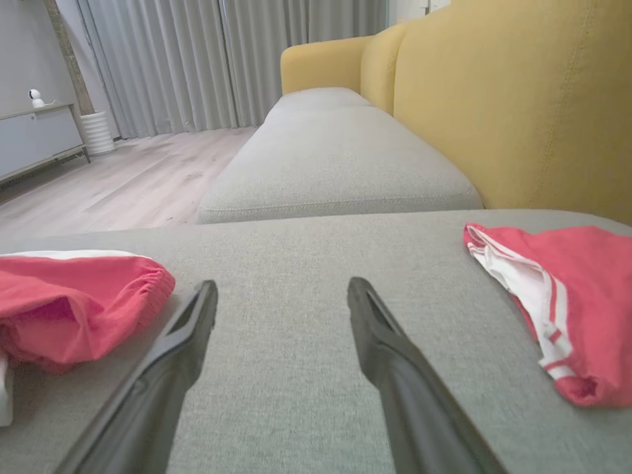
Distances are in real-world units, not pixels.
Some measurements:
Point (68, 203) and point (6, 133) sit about 2.4 feet from each other.
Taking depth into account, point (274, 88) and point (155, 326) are 11.8 feet apart.
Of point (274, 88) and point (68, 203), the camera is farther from point (274, 88).
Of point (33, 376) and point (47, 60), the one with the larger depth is point (47, 60).
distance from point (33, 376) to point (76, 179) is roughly 8.5 feet
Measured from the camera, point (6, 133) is 6.1 feet away.
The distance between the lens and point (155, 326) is 0.8 feet.
